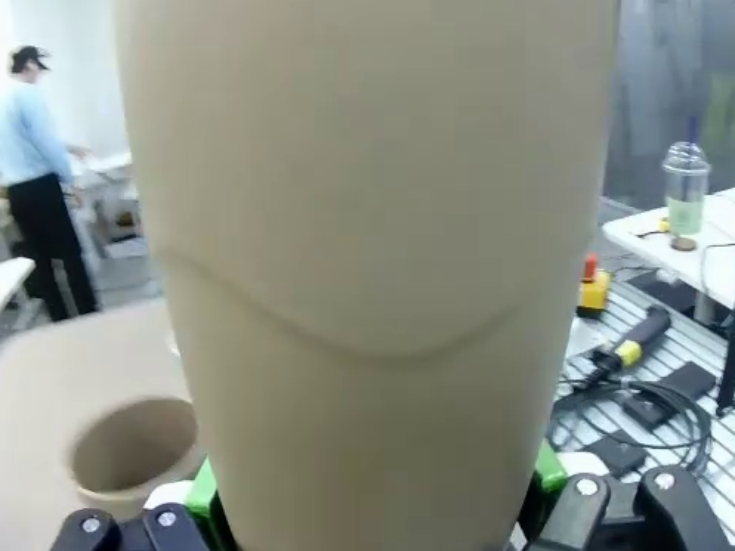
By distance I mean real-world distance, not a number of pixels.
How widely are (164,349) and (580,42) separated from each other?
0.707m

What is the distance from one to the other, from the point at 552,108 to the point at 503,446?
0.051 metres

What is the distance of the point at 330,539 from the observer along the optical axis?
0.081m

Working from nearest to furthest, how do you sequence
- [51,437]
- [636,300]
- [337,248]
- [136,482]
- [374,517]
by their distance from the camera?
1. [337,248]
2. [374,517]
3. [136,482]
4. [51,437]
5. [636,300]

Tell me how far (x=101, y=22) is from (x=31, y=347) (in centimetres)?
473.2

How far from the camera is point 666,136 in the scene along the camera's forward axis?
9.502ft

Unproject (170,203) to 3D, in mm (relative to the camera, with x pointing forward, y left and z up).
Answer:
(61, 24, 9)

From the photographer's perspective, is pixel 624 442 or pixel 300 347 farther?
pixel 624 442

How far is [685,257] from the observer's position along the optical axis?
862 mm

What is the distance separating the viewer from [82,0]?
3950mm

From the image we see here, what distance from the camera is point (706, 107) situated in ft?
8.084

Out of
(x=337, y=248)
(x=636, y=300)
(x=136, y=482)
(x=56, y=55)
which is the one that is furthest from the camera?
(x=56, y=55)

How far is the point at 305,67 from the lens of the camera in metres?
0.049

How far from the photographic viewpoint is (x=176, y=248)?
0.064m

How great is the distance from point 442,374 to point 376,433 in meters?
0.012

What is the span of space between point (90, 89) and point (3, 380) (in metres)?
4.568

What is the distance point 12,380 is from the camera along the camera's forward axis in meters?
0.645

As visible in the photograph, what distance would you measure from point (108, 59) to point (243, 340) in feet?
17.683

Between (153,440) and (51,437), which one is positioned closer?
(153,440)

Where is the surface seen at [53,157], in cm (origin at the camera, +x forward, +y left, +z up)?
(209.8, 141.2, 53.3)

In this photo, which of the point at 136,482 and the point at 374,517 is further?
the point at 136,482

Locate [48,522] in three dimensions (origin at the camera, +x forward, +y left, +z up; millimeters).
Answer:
(402, 294, -235)

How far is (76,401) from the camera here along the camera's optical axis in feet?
1.927
